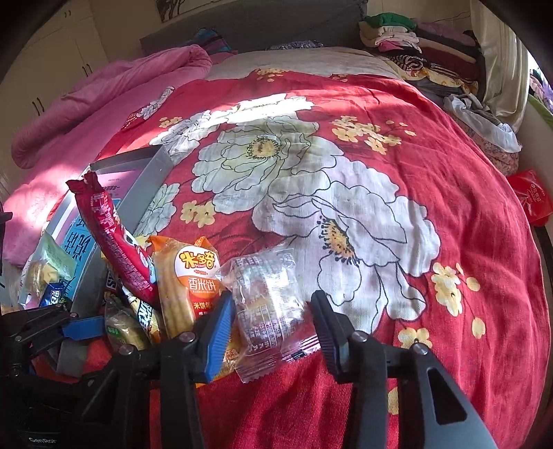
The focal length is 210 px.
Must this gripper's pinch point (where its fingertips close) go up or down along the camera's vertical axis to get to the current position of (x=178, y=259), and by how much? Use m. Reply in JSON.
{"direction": "up", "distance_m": 0.026}

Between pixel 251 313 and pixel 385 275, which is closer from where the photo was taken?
pixel 251 313

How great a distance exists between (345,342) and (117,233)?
0.379 ft

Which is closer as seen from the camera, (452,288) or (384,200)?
(452,288)

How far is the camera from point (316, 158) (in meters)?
0.179

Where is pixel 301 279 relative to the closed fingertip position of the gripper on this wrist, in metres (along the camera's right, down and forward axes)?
(0.016, -0.013, 0.001)

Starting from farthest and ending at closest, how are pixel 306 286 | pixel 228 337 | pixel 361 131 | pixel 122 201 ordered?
pixel 361 131, pixel 122 201, pixel 306 286, pixel 228 337

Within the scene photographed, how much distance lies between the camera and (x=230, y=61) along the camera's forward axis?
2.915 feet

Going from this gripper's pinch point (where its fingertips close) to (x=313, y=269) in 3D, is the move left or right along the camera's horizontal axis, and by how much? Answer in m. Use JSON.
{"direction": "right", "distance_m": 0.024}

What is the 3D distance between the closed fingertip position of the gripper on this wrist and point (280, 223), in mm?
54

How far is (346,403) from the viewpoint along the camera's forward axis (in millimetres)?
85

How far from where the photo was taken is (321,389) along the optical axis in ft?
0.309

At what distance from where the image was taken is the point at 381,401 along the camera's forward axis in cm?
4.3

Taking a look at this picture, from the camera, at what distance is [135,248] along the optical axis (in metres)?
0.098

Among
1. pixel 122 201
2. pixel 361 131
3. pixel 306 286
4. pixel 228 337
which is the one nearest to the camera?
pixel 228 337

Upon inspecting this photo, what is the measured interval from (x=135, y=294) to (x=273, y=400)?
103 mm

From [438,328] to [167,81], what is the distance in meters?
0.889

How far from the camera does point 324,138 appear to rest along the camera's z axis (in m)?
0.202

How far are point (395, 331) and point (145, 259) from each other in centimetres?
15.5

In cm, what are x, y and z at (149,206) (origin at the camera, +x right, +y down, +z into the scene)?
(-14.8, -4.1, 21.7)

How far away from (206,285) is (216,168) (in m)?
0.154

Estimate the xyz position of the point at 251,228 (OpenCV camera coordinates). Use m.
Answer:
(-0.017, -0.010, 0.157)

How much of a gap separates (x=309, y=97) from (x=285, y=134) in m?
0.159

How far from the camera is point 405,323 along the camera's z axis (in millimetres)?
105

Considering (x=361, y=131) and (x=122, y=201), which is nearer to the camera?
(x=122, y=201)

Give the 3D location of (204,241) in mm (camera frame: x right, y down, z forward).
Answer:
(-52, 0, 153)

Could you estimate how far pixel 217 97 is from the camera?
15.92 inches
